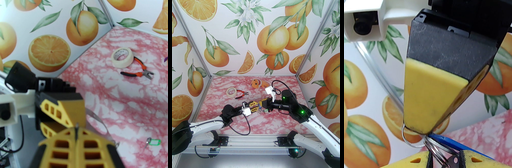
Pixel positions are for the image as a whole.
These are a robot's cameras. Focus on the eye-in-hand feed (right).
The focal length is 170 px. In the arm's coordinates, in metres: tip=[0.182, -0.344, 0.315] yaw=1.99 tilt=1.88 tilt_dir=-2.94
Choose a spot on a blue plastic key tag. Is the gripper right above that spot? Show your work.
Blue plastic key tag: at (445, 142)
Spot straight below the gripper: (436, 151)
Gap right in the picture ≈ 0.006 m
Gap up in the picture ≈ 0.006 m
Picture right, in the arm's axes = (cos(yaw), sin(yaw)) = (cos(1.99), sin(1.99)) = (-0.407, 0.913)
Picture up, in the arm's axes = (-sin(yaw), cos(yaw)) = (-0.913, -0.407)
Move = gap right × picture right + gap up × picture up = 0.006 × (-0.407, 0.913) + 0.006 × (-0.913, -0.407) = (-0.008, 0.003) m
New position = tip + move = (0.182, -0.344) + (-0.008, 0.003) = (0.174, -0.341) m
Length of the move = √((-0.008)² + 0.003²) = 0.009 m
Lined up (within 0.02 m)? 0.009 < 0.02, so yes
